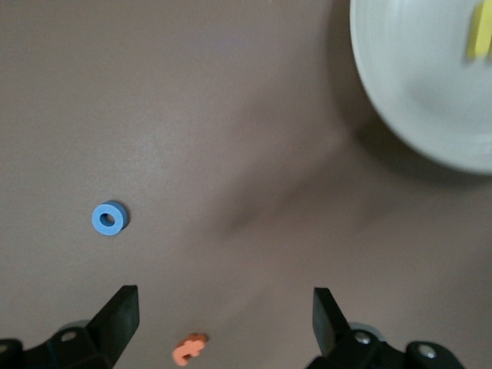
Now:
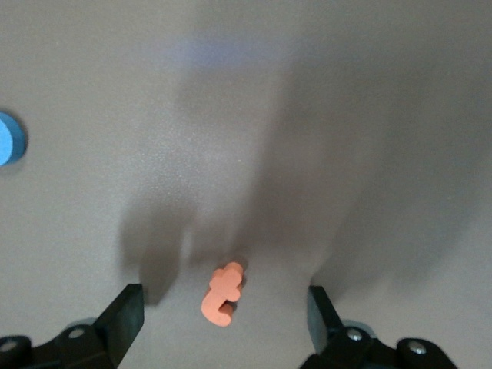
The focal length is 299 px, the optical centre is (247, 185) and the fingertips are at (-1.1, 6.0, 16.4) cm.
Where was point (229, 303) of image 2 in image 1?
[189, 356]
